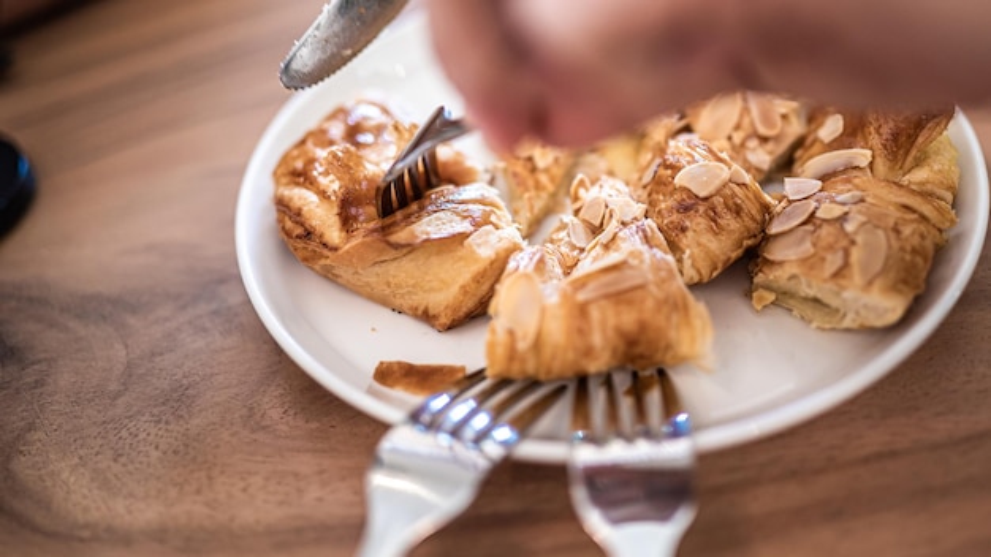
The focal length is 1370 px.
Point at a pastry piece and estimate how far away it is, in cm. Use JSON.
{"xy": [401, 244], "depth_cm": 39.4}
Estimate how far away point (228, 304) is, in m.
0.43
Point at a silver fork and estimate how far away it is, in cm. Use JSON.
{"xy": [417, 163], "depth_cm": 41.3}
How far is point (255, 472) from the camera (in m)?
0.37
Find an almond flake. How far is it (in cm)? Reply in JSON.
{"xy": [610, 284], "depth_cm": 36.0}
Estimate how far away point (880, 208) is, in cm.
37.3
